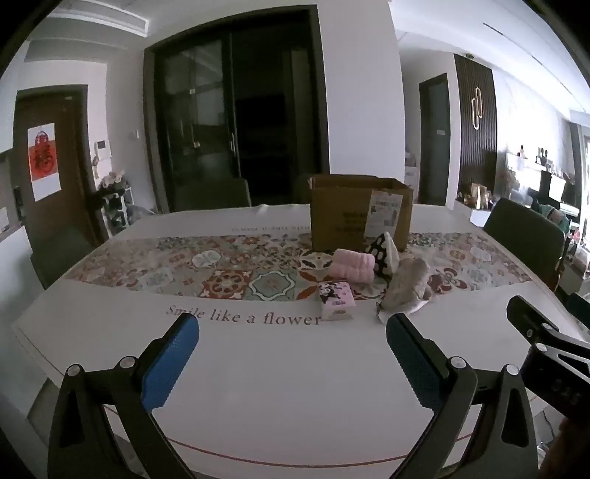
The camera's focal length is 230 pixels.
**Question:** Using the cardboard box at (341, 198) as the origin, is the small pink packet at (336, 296) up or down along the image's vertical axis?
**Answer:** down

**Question:** I need to know whether the small pink packet at (336, 296) is too wide for fingers that open to 4.2 inches. Is it? Write 1 for yes and 0 for no.
**Answer:** 0

**Question:** Is the pink fluffy roll at (355, 266) narrow enough to fit between gripper fingers that open to 0.9 inches? Write 1 for yes and 0 for no.
**Answer:** 0

